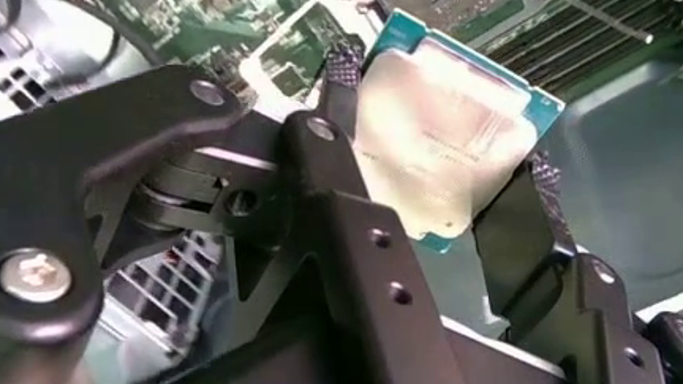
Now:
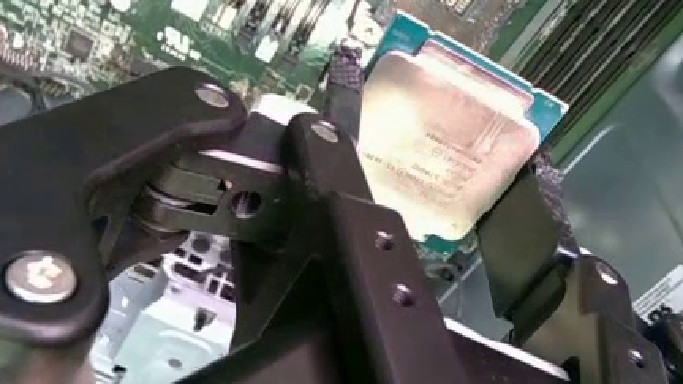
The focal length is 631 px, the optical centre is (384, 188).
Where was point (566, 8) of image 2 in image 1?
[518, 32]
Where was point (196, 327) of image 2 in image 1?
hidden
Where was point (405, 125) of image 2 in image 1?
moved
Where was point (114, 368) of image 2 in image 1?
out of view
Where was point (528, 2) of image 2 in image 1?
[490, 14]
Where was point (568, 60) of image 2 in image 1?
hidden
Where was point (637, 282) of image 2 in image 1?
hidden
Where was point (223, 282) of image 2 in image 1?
hidden
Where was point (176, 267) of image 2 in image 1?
hidden
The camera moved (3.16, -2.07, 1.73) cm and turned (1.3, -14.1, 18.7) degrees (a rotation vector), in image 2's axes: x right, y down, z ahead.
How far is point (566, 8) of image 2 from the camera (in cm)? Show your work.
In image 1: (518, 32)
Lens distortion: small
With the camera's turn undone = (518, 32) rotated by (-1.3, 14.1, -18.7) degrees = (627, -28)
Shift in x = 627 - 566 = 61 px
Pixels from centre = 627 - 384 = 243 px
Depth = (focal length × move right - pixels from centre × move ahead) / shift = (631 × 3.16 - 243 × 1.73) / 61 = (1993.96 - 420.39) / 61 = 1573.57 / 61 = 25.8 cm
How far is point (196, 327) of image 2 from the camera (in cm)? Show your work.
In image 1: hidden, so can't triangulate
Estimated depth ≈ 26.8 cm
